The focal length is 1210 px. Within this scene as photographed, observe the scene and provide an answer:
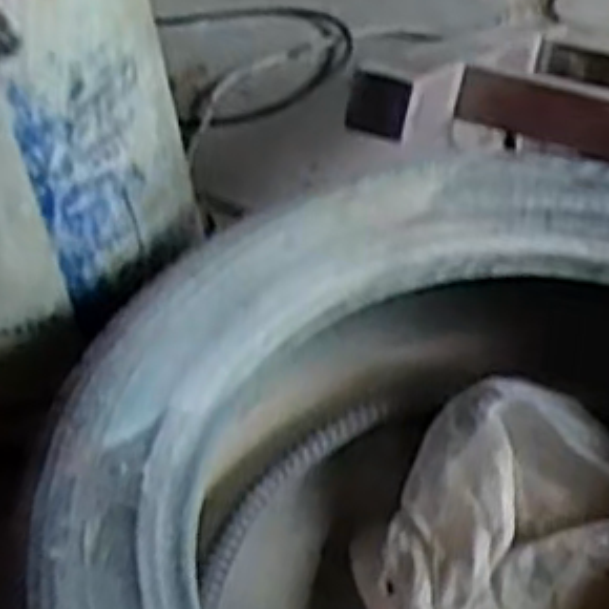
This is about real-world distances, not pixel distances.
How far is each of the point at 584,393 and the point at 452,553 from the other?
1.293 feet

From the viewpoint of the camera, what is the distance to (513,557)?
775 mm

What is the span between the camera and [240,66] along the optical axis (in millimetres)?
1174

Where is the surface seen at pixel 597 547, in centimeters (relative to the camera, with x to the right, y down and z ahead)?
(19.0, 15.8, 78.1)

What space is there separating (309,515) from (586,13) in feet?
2.064

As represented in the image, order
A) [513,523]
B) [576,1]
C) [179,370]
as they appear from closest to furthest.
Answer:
[179,370] → [513,523] → [576,1]

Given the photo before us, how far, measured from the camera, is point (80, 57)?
2.355ft

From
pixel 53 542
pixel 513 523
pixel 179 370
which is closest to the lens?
pixel 53 542

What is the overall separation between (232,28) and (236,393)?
22.84 inches

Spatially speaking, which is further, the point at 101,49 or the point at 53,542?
the point at 101,49

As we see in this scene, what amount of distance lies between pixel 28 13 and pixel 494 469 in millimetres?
404

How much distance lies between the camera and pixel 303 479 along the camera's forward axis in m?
0.863

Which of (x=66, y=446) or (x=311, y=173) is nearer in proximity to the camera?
(x=66, y=446)

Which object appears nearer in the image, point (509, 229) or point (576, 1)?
point (509, 229)

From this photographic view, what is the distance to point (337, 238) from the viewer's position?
0.769m

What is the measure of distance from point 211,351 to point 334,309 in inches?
3.64

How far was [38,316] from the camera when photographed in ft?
2.632

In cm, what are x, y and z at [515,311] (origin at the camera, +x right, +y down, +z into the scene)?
(19.3, 0.7, 110.7)

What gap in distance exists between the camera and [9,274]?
778 mm

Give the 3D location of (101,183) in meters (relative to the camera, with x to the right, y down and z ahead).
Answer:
(-0.130, -0.077, 0.779)

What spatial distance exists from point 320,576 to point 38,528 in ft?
0.861

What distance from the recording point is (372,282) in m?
0.773

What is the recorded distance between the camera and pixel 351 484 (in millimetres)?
865
